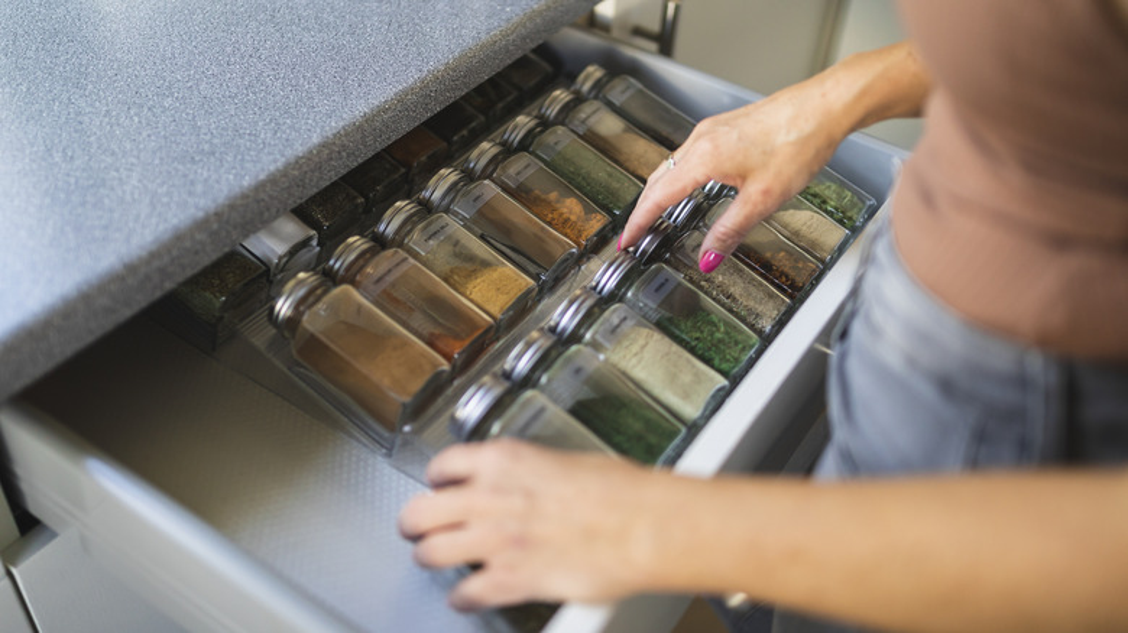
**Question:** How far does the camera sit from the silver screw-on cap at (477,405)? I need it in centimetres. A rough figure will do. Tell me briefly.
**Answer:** About 78 cm.

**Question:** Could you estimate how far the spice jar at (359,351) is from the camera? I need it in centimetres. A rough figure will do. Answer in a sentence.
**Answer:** That's 80 cm.

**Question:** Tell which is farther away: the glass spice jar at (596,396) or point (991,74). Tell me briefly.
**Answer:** The glass spice jar at (596,396), I'd say.

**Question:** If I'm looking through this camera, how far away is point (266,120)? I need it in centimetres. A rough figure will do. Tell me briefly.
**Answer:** 79 cm.

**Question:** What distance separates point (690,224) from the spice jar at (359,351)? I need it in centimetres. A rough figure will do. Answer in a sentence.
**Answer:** That's roughly 24 cm.

